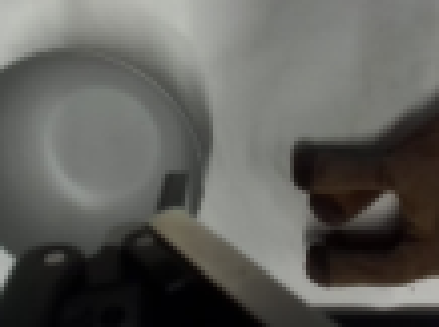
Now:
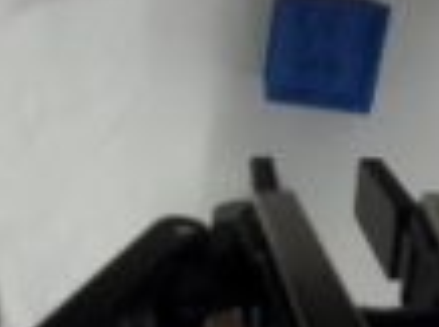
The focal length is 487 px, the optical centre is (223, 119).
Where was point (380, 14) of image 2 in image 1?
out of view
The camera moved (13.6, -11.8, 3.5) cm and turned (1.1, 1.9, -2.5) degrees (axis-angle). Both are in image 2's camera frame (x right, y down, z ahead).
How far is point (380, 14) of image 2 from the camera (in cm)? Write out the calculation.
In image 1: out of view, so can't triangulate
Depth ≈ 23.9 cm
